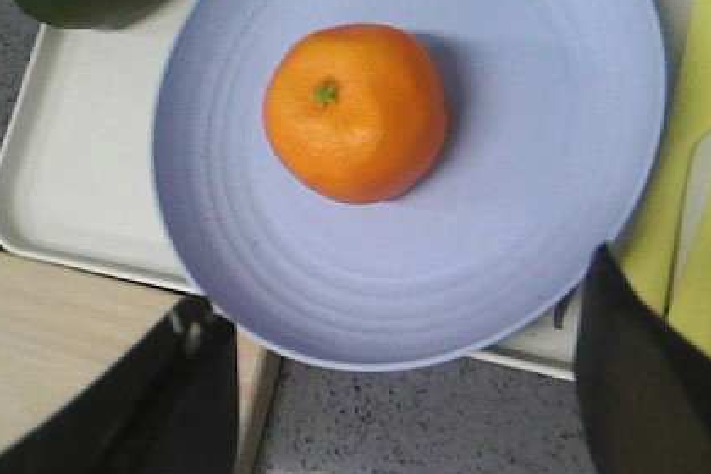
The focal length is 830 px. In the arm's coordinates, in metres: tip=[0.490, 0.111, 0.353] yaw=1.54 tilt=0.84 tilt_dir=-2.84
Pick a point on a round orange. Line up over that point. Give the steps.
Round orange: pixel (352, 115)
Going straight down, the gripper lands at: (617, 436)
Offset right in the image ≈ -0.071 m
Offset up in the image ≈ 0.110 m
Image right, in the arm's axes = (cos(yaw), sin(yaw)) = (cos(1.54), sin(1.54)) = (0.031, 1.000)
Image up, in the arm's axes = (-sin(yaw), cos(yaw)) = (-1.000, 0.031)
Move = offset right · image right + offset up · image up = -0.071 · (0.031, 1.000) + 0.110 · (-1.000, 0.031) = (-0.112, -0.068) m
New position = tip + move = (0.490, 0.111) + (-0.112, -0.068) = (0.378, 0.043) m
Length of the move = √((-0.112)² + (-0.068)²) = 0.131 m
Already lined up (within 0.02 m)? 0.131 ≥ 0.02, so no
